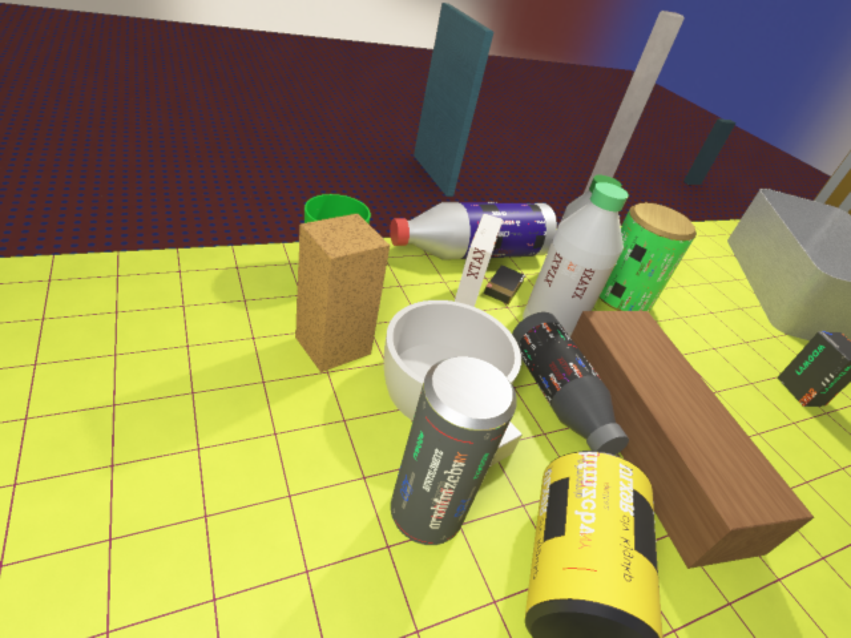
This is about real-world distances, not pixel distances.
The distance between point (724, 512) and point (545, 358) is 175 millimeters.
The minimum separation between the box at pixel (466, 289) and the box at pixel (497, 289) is 5 millimeters.
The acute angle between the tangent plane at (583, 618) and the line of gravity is 1°.
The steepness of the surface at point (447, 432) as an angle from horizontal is 90°.
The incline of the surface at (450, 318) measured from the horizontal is 87°.
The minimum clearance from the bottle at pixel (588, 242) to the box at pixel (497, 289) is 18 millimeters.
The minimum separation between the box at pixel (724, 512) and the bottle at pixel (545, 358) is 5 millimeters.
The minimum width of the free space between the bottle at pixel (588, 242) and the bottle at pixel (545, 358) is 11 millimeters.
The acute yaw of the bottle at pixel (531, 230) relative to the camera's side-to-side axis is 19°.
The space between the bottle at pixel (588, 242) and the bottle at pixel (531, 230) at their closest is 69 millimeters.
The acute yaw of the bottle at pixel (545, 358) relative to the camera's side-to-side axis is 72°.
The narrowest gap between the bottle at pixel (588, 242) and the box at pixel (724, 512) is 14 millimeters.
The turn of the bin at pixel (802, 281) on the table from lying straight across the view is 79°.
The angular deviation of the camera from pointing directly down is 51°.
